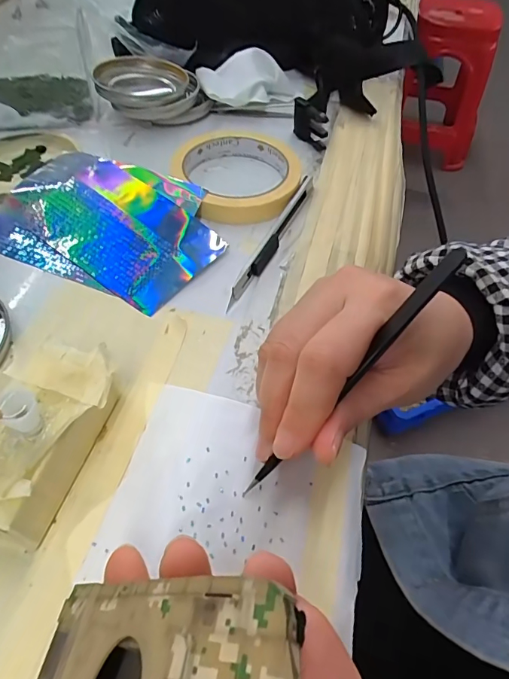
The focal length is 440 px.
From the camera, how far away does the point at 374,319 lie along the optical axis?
16.8 centimetres

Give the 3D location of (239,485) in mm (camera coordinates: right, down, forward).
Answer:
(-7, 67, 201)

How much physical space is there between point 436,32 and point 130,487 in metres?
1.895

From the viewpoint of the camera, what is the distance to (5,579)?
0.577ft

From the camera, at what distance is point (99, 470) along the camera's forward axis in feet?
0.666

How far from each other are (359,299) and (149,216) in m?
0.177

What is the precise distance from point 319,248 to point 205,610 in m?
0.237

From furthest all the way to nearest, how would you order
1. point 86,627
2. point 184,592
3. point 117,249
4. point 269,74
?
1. point 269,74
2. point 117,249
3. point 86,627
4. point 184,592

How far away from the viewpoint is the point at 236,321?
259 mm

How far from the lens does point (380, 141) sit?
38.0cm

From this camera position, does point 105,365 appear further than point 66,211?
No

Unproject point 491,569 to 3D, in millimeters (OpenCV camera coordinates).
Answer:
(138, 134, 255)

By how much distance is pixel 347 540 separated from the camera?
19.5 centimetres

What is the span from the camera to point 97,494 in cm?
19.6

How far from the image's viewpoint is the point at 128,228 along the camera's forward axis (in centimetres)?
28.8

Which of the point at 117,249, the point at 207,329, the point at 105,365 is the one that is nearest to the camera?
the point at 105,365

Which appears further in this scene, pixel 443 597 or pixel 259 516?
pixel 443 597

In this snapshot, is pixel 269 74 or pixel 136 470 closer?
pixel 136 470

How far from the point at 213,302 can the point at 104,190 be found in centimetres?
12.2

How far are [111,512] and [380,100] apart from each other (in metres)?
0.432

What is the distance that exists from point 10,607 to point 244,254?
0.719ft

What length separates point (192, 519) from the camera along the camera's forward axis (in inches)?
7.57

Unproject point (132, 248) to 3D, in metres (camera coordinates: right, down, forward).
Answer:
(-0.079, -0.059, 0.283)
